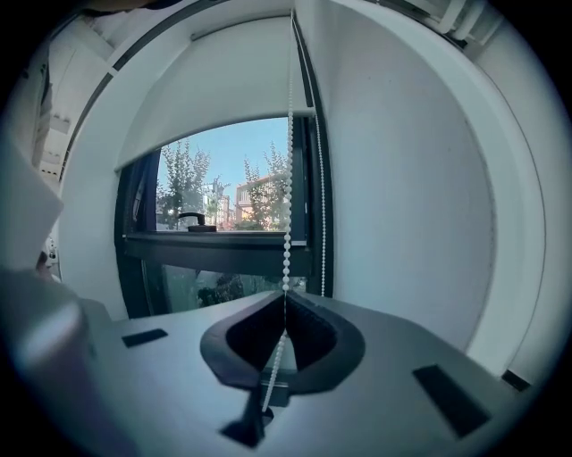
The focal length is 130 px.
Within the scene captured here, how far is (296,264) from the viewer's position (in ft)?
0.967

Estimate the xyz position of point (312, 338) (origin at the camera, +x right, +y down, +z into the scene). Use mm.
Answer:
(17, 71, 71)

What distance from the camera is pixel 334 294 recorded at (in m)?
0.239

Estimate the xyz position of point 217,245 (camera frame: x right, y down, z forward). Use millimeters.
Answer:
(-168, 44, 307)

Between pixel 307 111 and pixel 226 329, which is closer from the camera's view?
pixel 226 329

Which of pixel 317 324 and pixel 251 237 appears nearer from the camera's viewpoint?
pixel 317 324

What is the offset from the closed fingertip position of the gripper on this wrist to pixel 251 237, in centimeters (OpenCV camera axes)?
(-7.0, -2.9, 18.5)

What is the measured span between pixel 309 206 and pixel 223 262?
243 millimetres

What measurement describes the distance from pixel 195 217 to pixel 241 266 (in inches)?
10.37

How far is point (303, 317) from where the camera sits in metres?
0.079

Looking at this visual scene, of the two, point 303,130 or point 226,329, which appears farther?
point 303,130

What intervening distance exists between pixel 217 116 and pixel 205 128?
40mm

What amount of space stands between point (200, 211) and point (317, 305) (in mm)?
473

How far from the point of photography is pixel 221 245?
1.006ft

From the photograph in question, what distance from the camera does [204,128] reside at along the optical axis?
9.70 inches

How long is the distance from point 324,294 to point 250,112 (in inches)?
16.20

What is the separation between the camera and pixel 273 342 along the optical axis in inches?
3.31

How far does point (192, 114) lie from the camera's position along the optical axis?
9.82 inches

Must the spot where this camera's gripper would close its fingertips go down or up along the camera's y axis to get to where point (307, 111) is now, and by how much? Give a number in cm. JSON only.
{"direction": "up", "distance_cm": 30.8}

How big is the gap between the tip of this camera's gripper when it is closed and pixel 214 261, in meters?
0.270

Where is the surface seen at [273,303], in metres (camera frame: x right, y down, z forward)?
(-0.009, 0.054, 0.086)

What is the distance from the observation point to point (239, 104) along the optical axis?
0.788 ft

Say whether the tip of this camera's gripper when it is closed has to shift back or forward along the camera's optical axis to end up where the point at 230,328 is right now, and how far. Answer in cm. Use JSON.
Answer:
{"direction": "back", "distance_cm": 5.1}

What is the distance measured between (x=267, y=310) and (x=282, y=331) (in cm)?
3.6

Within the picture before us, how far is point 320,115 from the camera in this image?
0.805 feet
